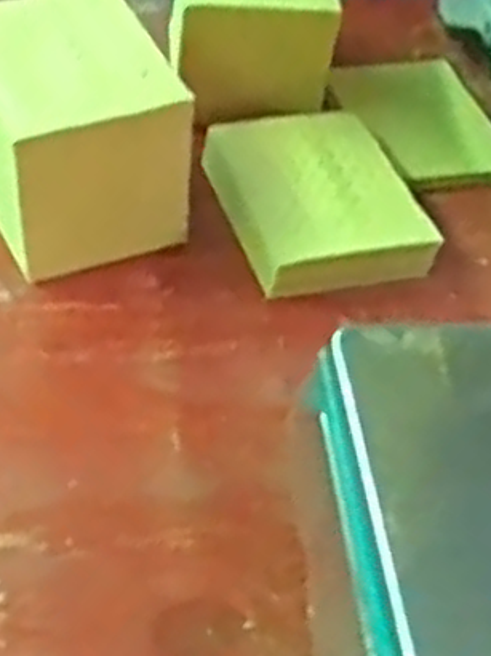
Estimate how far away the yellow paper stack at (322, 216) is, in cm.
74.8
